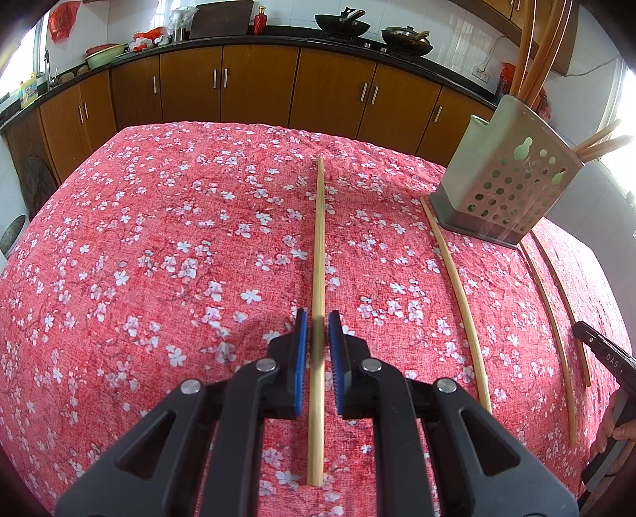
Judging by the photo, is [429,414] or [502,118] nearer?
[429,414]

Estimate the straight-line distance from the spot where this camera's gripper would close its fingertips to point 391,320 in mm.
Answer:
46

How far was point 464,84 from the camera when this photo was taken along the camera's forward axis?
127.0 centimetres

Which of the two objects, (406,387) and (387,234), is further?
(387,234)

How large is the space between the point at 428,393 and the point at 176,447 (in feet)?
0.257

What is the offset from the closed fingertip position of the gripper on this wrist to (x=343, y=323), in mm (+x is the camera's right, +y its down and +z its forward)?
(15, 1, 4)

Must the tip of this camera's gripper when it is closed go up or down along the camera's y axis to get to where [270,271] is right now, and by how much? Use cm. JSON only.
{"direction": "up", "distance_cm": 2.8}

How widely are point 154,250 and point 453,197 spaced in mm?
251

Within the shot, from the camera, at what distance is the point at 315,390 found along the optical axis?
106mm

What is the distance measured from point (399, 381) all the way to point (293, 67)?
4.188ft

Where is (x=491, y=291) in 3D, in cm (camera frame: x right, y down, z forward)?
(15.1, 2.7, 17.2)

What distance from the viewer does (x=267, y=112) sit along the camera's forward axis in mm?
1087

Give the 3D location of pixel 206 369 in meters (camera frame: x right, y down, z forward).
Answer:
(-0.055, 0.054, 0.103)

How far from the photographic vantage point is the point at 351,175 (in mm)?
235

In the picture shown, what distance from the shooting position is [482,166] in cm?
15.8

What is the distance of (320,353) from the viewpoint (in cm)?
11.7

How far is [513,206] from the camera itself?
0.181m

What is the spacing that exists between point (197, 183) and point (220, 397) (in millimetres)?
179

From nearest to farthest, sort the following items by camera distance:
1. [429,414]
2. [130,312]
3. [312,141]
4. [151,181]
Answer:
[429,414]
[130,312]
[151,181]
[312,141]

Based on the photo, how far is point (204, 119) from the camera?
1.073m

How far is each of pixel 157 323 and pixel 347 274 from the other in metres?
0.119

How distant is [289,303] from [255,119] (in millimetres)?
1281

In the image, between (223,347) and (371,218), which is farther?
(371,218)

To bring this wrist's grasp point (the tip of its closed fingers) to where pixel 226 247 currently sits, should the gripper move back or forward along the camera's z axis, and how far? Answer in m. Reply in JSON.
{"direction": "forward", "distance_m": 0.021}

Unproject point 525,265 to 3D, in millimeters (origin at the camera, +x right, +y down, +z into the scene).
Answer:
(247, 7, 212)

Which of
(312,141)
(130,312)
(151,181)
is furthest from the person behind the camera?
(312,141)

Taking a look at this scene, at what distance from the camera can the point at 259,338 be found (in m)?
0.120
